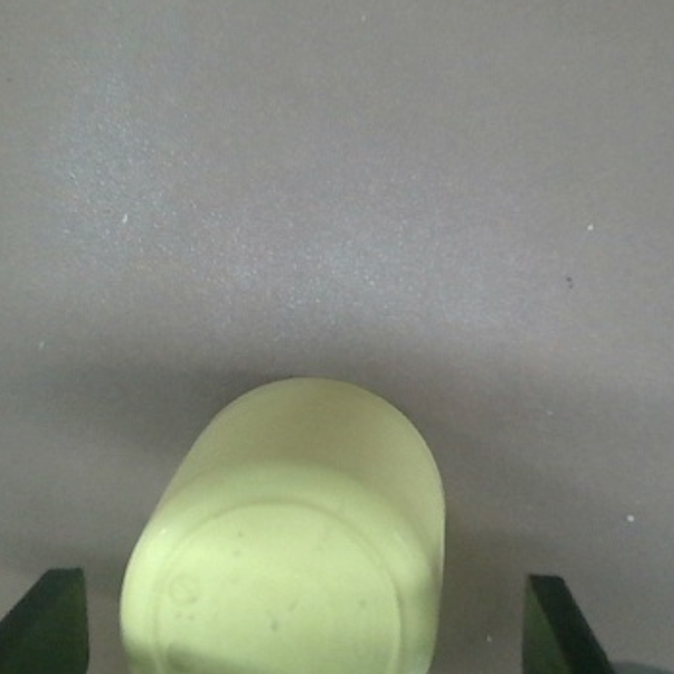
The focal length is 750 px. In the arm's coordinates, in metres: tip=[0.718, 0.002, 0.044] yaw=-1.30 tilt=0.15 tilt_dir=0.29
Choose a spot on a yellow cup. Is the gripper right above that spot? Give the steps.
Yellow cup: pixel (287, 578)
Where the gripper would land: (312, 593)
Error right in the picture ≈ -0.002 m
Error up in the picture ≈ 0.016 m
Picture right, in the arm's axes = (cos(yaw), sin(yaw)) = (cos(-1.30), sin(-1.30)) = (0.267, -0.964)
Picture up, in the arm's axes = (-sin(yaw), cos(yaw)) = (0.964, 0.267)
Move = error right × picture right + error up × picture up = -0.002 × (0.267, -0.964) + 0.016 × (0.964, 0.267) = (0.015, 0.006) m
New position = tip + move = (0.718, 0.002) + (0.015, 0.006) = (0.733, 0.008) m
Length of the move = √(0.015² + 0.006²) = 0.016 m
Lined up (within 0.02 m)? 0.016 < 0.02, so yes
